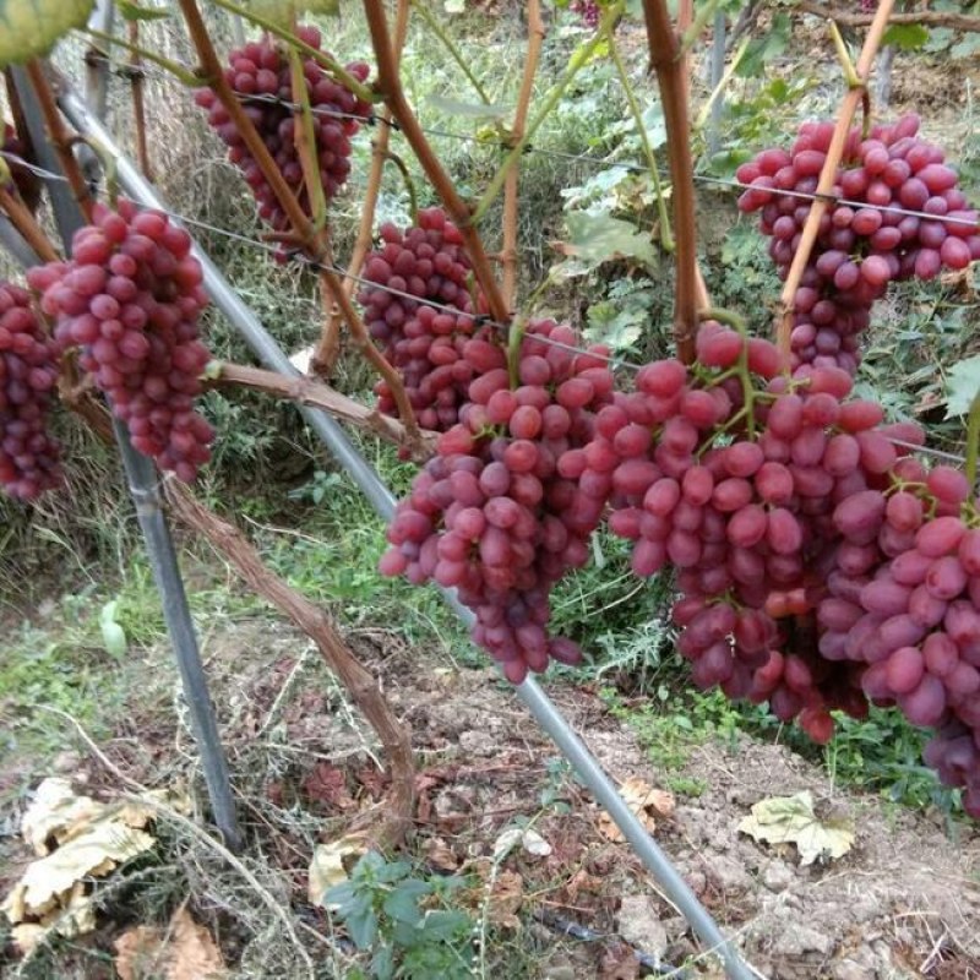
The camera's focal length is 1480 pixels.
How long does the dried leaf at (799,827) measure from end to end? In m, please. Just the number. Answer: 0.14
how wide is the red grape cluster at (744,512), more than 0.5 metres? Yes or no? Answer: No
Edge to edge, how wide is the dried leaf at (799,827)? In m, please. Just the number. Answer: 0.10
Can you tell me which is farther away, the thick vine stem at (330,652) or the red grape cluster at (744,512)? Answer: thick vine stem
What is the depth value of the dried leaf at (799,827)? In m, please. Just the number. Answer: 1.99
